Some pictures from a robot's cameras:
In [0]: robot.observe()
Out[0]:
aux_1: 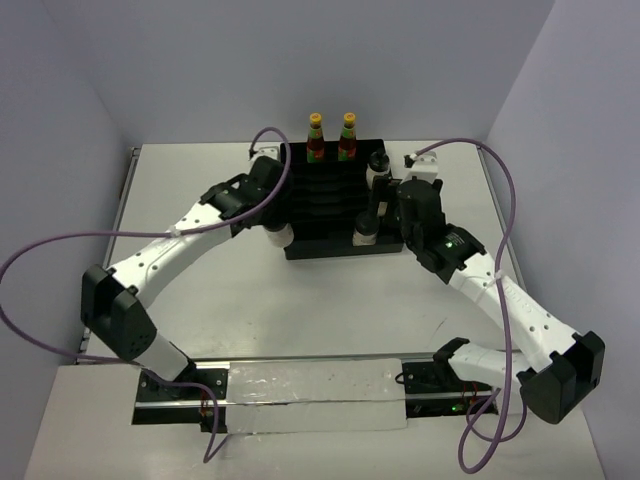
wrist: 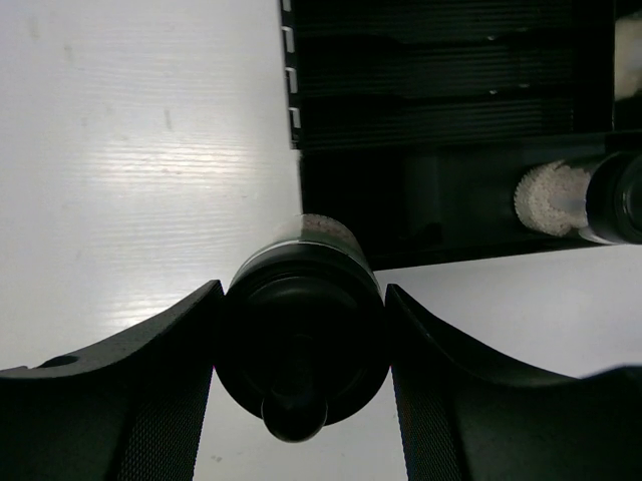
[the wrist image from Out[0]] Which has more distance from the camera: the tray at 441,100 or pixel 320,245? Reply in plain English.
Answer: The tray at 441,100 is further away.
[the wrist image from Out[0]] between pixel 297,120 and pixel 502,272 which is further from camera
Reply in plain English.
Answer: Pixel 502,272 is further.
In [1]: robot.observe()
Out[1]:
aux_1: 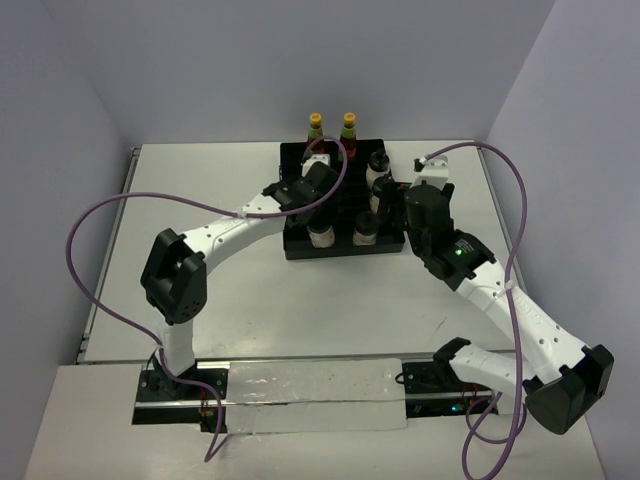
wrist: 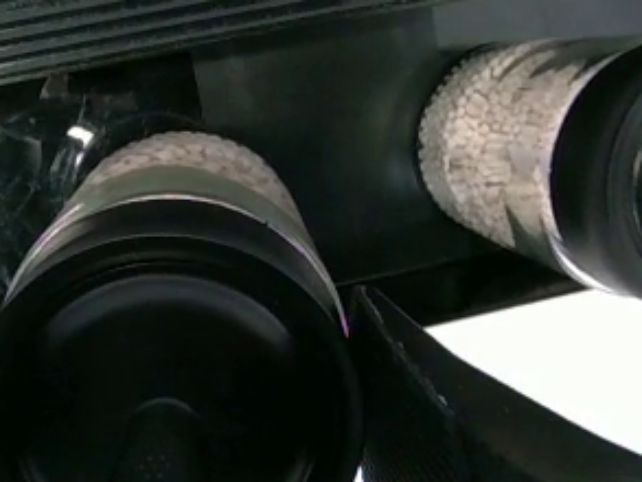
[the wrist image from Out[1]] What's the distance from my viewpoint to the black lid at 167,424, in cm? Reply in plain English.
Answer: Estimated at 11.9 centimetres.
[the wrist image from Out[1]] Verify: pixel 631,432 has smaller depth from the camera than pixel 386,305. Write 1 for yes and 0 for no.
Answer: 0
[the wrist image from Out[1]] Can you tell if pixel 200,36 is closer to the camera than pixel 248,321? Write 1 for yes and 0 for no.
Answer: 0
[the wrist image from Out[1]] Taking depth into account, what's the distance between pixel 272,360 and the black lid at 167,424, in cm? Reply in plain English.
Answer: My estimate is 1.8 centimetres.
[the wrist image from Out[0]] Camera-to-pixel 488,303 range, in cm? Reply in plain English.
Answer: Roughly 35.5 centimetres from the viewpoint.
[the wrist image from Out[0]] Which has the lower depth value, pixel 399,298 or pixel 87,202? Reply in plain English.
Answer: Going with pixel 399,298.
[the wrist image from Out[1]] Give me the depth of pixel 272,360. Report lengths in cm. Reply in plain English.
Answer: The camera is 12.7 centimetres from pixel 272,360.
